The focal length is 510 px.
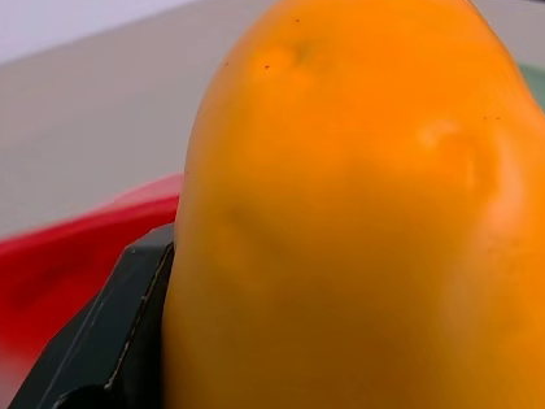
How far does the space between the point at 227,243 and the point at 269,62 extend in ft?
0.075

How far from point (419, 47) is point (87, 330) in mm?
53

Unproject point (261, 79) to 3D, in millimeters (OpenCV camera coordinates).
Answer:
(-1, -15, 63)

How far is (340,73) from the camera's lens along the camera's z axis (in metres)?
0.059

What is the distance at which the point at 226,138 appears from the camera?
6.2cm

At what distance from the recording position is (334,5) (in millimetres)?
65

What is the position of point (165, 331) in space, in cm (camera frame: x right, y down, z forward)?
(-1.3, 1.6, 6.7)

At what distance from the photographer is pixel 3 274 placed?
0.542ft

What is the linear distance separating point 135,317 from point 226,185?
0.067 feet

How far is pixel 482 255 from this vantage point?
0.054 metres

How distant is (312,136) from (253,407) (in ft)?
0.101

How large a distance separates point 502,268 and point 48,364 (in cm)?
5.3

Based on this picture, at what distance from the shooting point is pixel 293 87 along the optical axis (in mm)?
60

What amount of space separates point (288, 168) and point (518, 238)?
27mm

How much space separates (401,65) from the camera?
59mm

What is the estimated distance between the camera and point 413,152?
0.055 metres

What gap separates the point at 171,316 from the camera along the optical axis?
0.066m

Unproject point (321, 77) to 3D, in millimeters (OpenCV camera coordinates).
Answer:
(6, -15, 60)
